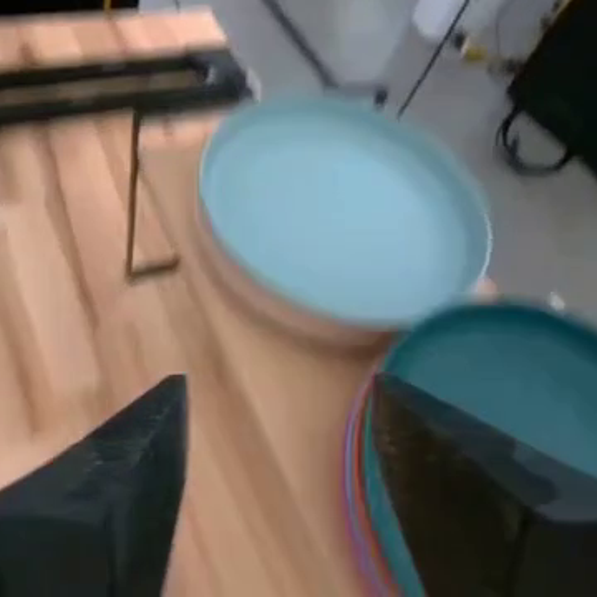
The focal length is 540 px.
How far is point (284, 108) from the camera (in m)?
0.381
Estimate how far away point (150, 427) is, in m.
0.080
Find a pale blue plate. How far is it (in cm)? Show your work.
Pixel: (344, 206)
Edges: (209, 144), (476, 277)
Size in pixels = sqrt((476 - 209)**2 + (277 - 144)**2) = 298 px
True size ~ 18.7 cm
Depth = focal length * true size / size in pixels = 540 * 18.7 / 298 = 33.9 cm
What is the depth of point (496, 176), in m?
2.130
